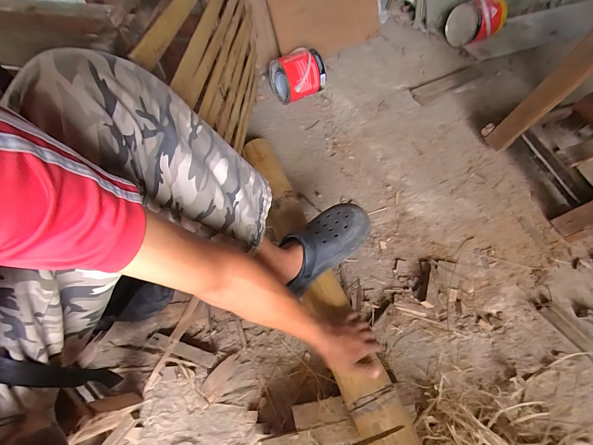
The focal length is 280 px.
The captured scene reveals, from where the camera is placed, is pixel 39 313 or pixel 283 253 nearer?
pixel 39 313

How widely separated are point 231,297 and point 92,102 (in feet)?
0.82

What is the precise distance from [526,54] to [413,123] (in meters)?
0.76

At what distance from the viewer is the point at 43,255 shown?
204 mm

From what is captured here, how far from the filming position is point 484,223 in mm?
816

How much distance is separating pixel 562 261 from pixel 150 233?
100.7 cm

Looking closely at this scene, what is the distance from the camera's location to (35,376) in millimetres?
330

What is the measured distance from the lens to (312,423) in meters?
0.56

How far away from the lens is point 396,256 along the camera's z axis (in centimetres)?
80.0

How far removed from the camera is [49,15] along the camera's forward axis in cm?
30.6

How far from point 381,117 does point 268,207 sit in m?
0.71

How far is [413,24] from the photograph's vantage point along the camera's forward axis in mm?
1370

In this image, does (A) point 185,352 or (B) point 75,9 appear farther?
(A) point 185,352

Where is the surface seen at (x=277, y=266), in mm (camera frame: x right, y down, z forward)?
(-36, 85, 534)

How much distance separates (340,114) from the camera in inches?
41.22

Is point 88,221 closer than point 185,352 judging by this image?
Yes

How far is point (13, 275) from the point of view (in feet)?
0.96

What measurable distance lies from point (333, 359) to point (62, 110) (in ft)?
1.66

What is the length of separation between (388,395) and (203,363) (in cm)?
41.5

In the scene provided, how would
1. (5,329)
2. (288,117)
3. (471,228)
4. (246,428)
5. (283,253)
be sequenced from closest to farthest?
(5,329) → (283,253) → (246,428) → (471,228) → (288,117)

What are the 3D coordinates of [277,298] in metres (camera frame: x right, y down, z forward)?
(-0.026, 0.105, 0.384)

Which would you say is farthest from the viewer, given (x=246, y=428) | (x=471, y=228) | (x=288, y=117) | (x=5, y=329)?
(x=288, y=117)

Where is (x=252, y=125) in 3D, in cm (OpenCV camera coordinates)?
(-16.1, -35.6, 103.1)
